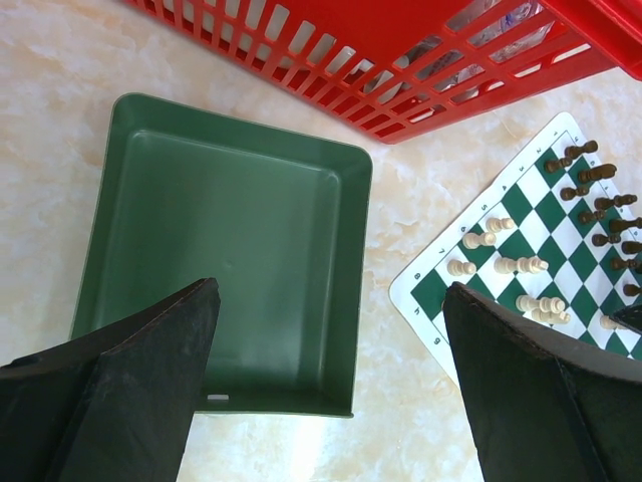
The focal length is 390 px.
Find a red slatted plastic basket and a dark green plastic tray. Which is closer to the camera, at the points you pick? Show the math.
Red slatted plastic basket: at (339, 55), depth ≈ 26.5 cm
Dark green plastic tray: at (253, 206), depth ≈ 32.8 cm
Comparison: 26.5 < 32.8
Closer to the camera: red slatted plastic basket
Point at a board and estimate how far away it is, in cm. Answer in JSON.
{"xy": [523, 195], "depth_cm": 43.4}
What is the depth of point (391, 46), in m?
0.23
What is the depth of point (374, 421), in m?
0.35
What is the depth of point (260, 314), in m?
0.32
